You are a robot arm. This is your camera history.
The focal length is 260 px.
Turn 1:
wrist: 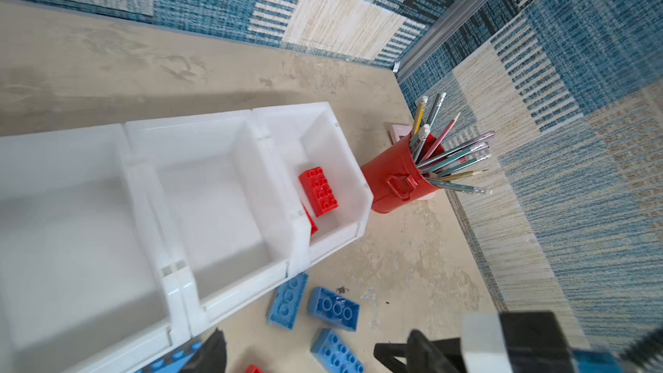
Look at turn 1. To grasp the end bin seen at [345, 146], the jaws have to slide right.
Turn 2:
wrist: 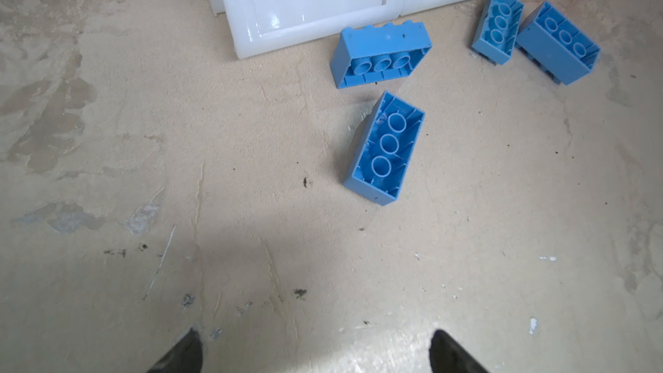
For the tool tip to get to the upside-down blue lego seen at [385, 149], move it 4.9 cm to the right, 3.3 cm up and 10.8 cm forward.
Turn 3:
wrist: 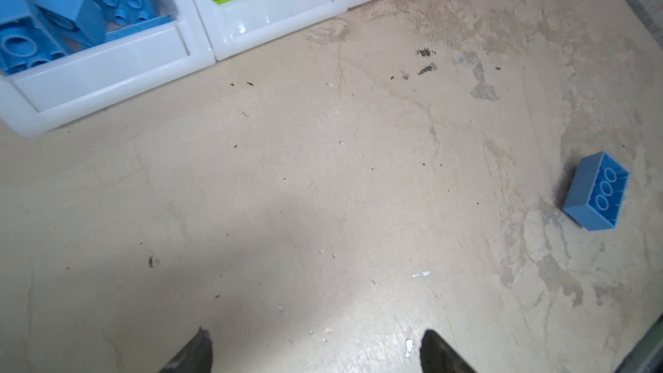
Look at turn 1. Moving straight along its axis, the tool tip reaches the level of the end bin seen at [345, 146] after 28.0 cm.
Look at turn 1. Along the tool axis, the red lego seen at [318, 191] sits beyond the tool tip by 27.5 cm.
